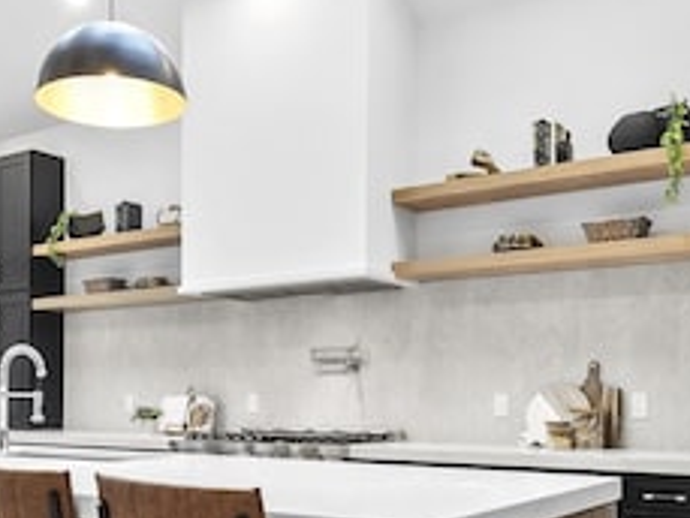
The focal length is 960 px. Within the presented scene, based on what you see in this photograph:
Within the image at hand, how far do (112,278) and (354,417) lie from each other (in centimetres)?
202

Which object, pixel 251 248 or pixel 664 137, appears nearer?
pixel 664 137

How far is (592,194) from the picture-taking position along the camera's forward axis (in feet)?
15.7

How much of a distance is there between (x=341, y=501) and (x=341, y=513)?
0.64ft

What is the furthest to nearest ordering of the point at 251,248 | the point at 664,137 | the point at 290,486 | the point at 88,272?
the point at 88,272 → the point at 251,248 → the point at 664,137 → the point at 290,486

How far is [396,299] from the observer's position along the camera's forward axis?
530 centimetres

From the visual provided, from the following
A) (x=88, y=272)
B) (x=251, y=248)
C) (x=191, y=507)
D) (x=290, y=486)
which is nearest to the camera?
(x=191, y=507)

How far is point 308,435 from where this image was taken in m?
5.10

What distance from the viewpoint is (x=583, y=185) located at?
15.2ft

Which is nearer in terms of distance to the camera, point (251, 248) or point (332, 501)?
point (332, 501)

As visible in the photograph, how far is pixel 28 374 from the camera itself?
6564 mm

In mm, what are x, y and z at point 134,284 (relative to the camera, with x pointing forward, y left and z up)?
(6305, 1391, -183)

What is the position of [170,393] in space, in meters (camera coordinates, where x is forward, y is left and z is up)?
(6.15, 1.14, -0.88)

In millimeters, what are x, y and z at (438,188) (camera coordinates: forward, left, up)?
(4906, -454, 328)

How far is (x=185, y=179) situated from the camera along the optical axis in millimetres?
5590

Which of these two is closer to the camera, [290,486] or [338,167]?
[290,486]

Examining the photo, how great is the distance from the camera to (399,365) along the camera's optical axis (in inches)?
206

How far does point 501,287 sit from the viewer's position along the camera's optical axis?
16.3 ft

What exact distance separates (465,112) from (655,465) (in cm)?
226

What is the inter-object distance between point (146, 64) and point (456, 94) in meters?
2.57

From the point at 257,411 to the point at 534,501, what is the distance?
3828 millimetres

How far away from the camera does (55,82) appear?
312 cm

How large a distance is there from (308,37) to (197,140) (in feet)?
2.86
